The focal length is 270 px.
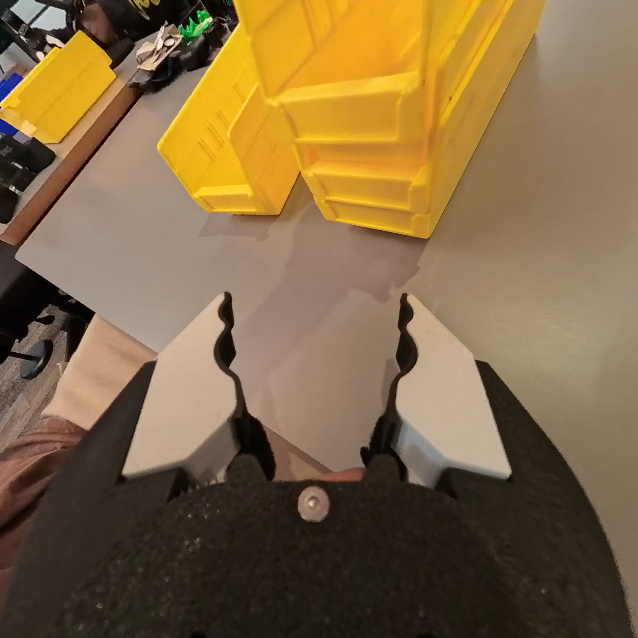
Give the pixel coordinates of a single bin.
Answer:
(221,145)

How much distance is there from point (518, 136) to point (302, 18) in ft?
0.66

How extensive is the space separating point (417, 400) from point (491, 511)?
2.7cm

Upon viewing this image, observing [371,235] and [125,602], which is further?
[371,235]

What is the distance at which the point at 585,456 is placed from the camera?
0.14m

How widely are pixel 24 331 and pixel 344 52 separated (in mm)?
1407

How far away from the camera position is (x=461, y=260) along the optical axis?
21.2cm

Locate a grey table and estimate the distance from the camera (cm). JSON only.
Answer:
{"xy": [172, 259], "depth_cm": 36.6}

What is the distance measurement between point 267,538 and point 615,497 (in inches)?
7.34

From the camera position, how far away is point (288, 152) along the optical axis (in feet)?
0.99

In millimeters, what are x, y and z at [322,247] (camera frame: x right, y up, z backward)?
(4, 73, -271)

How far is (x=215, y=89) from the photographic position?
30.6cm

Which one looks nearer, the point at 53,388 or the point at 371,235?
the point at 371,235

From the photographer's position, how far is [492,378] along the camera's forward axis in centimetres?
8.1

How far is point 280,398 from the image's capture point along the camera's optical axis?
22.5 centimetres

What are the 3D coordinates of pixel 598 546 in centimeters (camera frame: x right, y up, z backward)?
(5.0, -4.0, -4.7)

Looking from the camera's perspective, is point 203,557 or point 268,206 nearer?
point 203,557

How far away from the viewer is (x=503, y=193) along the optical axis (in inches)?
8.63

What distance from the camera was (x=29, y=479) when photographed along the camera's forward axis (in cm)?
27.8
